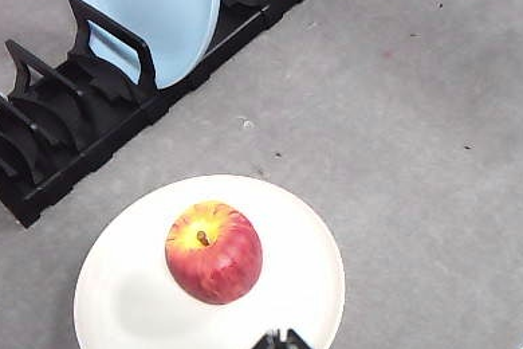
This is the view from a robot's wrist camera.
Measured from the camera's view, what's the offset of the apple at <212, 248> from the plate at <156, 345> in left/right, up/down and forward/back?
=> right: 43 millimeters / up: 73 millimeters / back: 9 millimeters
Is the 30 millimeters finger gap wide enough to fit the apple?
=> no
